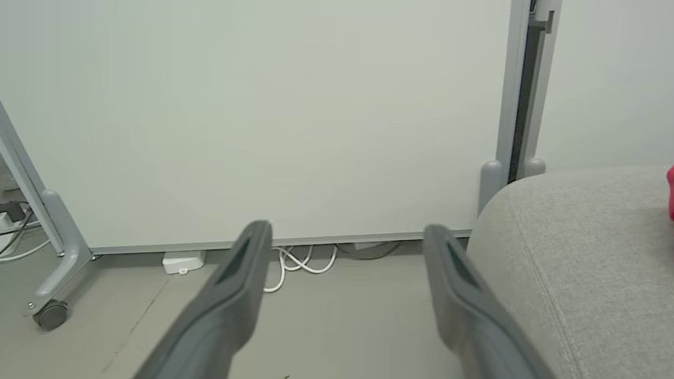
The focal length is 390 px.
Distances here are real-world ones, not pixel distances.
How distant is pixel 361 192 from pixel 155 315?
50.6 centimetres

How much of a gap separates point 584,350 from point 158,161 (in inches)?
30.54

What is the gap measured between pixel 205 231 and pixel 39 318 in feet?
1.22

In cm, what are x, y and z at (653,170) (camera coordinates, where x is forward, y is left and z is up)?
(43.3, -37.2, 2.4)

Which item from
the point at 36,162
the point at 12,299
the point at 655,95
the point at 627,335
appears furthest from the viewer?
the point at 12,299

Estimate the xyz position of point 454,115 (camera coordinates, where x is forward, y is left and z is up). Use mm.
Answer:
(695, -211, 132)

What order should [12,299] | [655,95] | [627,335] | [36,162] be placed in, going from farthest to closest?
[12,299] → [36,162] → [655,95] → [627,335]

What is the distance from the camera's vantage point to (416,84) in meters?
0.68

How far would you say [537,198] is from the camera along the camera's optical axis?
1.386 feet

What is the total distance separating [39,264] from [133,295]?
37.5 cm

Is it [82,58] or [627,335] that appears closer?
[627,335]

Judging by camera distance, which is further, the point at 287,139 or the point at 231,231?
the point at 231,231

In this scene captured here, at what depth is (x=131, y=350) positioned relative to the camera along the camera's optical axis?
2.381 feet

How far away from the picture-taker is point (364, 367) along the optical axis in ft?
2.09

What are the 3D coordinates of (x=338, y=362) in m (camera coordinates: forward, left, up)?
(0.653, -0.002, -0.302)

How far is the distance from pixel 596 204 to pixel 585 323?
159mm

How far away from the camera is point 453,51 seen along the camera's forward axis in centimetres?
64.4

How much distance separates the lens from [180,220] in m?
0.86

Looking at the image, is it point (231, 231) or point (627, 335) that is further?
point (231, 231)

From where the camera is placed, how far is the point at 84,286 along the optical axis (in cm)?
91.9

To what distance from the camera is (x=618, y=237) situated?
32.5 cm

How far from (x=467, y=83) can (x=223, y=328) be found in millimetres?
673

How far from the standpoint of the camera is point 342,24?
2.096 feet
